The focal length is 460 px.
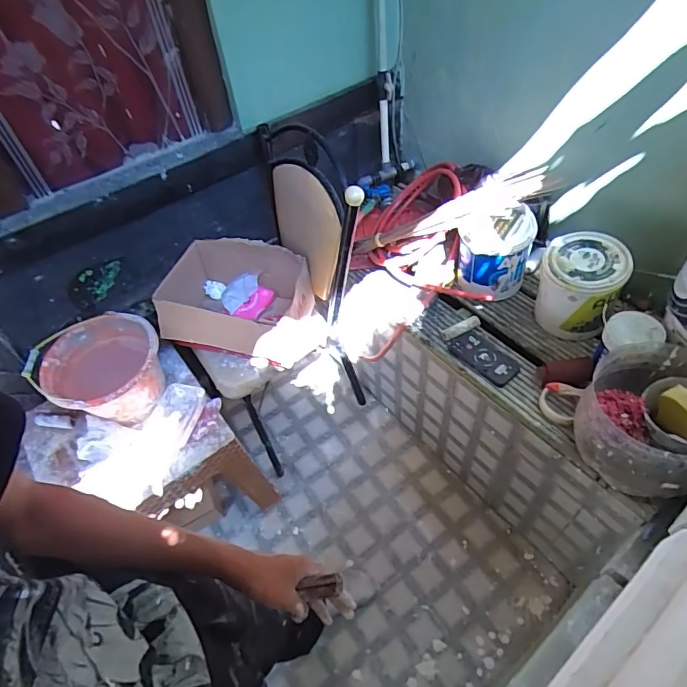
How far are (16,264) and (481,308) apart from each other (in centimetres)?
109.6

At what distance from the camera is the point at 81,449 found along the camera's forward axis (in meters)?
1.11

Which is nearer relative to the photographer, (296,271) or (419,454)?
(296,271)

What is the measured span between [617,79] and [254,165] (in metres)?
0.81

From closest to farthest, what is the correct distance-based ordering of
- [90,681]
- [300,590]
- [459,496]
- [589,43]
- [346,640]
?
[90,681], [300,590], [589,43], [346,640], [459,496]

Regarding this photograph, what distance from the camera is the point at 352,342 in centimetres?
153.1

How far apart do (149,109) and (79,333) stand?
21.83 inches

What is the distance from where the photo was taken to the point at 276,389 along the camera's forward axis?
5.793 ft

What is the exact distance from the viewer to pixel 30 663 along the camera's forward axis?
28.5cm

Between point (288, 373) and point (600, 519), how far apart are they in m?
1.11

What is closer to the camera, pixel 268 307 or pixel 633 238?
pixel 633 238

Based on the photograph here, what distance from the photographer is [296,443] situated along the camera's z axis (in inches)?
63.80

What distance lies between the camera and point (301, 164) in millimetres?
1099

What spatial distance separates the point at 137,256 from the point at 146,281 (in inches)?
3.26

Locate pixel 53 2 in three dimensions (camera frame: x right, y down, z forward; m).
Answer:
(-0.512, -0.603, 0.822)

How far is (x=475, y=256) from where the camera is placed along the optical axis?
1142 mm

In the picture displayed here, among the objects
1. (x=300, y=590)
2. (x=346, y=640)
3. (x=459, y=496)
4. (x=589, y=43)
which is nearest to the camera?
(x=300, y=590)

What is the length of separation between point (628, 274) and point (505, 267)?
265 millimetres

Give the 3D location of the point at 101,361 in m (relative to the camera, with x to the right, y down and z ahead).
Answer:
(-0.600, 0.044, 1.151)

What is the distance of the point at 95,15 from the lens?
0.87 m

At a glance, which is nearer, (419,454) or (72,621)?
(72,621)

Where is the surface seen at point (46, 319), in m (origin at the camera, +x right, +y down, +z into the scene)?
(-0.713, -0.059, 1.115)

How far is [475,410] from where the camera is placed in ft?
3.92
